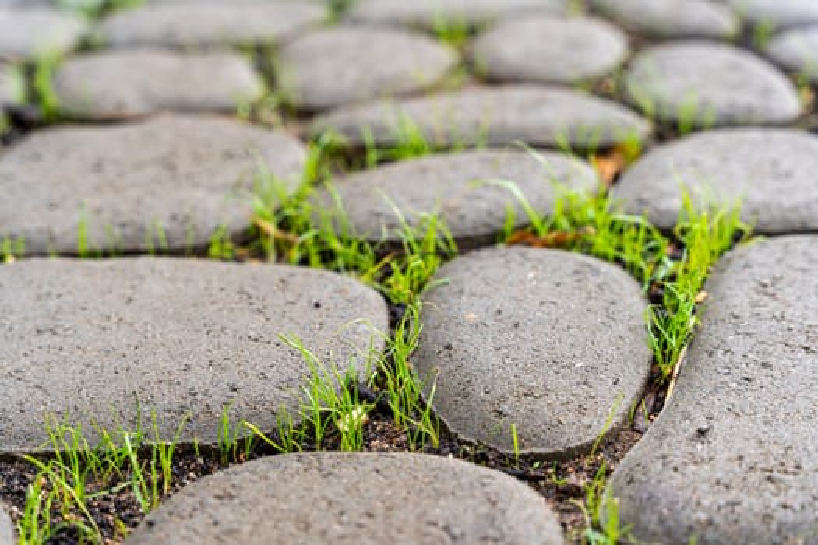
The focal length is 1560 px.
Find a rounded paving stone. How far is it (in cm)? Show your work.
Position in the image: (493, 119)
Edge pixels: (312, 125), (642, 119)
Span in pixels = √((642 − 312)² + (125 − 119)²) = 330 px
Actual span ≈ 21.0 cm
Depth = focal length × actual span / span in pixels = 1560 × 21.0 / 330 = 99.3 cm
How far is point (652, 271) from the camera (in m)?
0.843
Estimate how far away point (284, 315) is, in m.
0.802
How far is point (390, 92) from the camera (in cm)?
106.0
